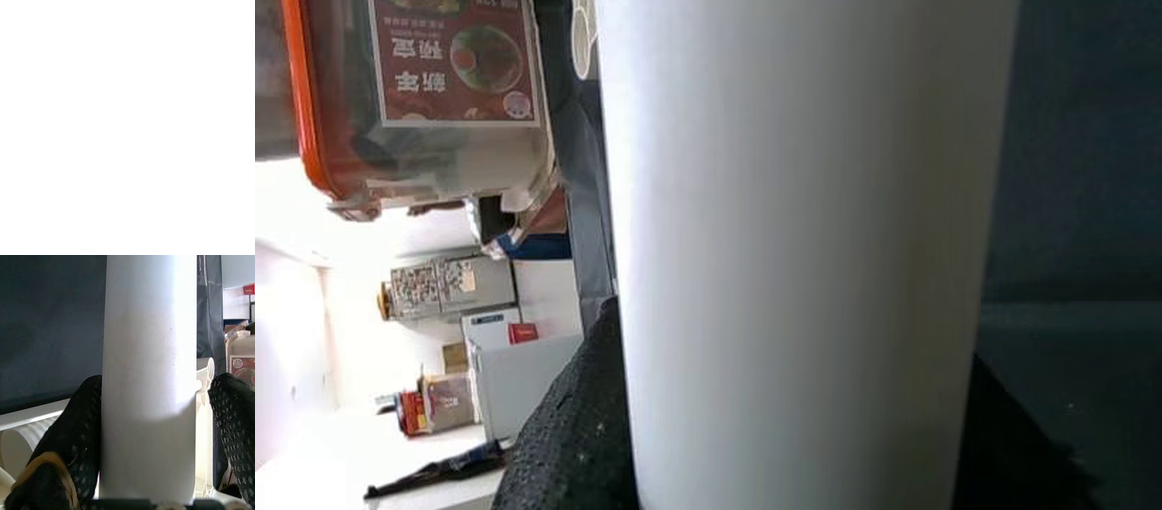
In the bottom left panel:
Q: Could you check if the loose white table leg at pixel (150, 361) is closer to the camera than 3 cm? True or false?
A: false
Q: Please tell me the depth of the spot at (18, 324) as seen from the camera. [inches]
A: 7.0 in
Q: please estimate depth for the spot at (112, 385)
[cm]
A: 7.4 cm
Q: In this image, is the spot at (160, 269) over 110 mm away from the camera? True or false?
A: false
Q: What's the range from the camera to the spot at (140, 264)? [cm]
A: 7.0 cm
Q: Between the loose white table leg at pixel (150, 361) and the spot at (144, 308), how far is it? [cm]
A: 1.8 cm
